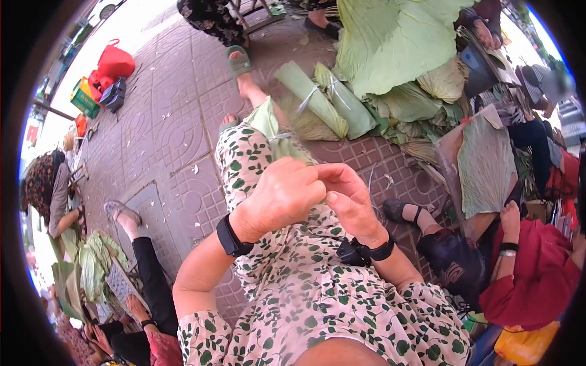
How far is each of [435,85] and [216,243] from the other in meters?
0.784

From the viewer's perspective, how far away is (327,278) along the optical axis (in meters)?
0.285

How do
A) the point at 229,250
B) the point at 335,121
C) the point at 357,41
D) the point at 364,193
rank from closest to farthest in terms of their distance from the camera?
1. the point at 229,250
2. the point at 364,193
3. the point at 357,41
4. the point at 335,121

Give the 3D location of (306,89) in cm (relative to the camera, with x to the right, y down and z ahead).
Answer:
(-0.2, -40.5, 67.2)

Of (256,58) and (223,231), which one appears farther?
(256,58)

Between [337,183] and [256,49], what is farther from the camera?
[256,49]

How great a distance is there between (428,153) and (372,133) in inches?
9.90

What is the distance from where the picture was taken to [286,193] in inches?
8.35

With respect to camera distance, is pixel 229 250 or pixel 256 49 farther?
pixel 256 49

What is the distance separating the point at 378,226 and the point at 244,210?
7.54 inches

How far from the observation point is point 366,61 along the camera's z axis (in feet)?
1.646

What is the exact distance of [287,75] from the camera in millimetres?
687

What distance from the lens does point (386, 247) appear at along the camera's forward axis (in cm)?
28.1

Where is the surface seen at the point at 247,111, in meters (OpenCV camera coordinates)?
(-0.246, -0.331, 0.701)

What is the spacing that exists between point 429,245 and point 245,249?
457 mm

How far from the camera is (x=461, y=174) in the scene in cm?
37.5

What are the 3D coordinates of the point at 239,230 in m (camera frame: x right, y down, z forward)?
(-0.090, 0.051, 0.235)

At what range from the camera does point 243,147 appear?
30.7 centimetres

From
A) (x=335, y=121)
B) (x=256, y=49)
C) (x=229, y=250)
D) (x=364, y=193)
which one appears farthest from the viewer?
(x=256, y=49)

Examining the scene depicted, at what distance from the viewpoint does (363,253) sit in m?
0.311

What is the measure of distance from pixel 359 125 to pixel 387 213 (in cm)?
36.3

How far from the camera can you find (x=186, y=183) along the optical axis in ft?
2.240

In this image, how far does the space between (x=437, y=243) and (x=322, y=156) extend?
500 mm
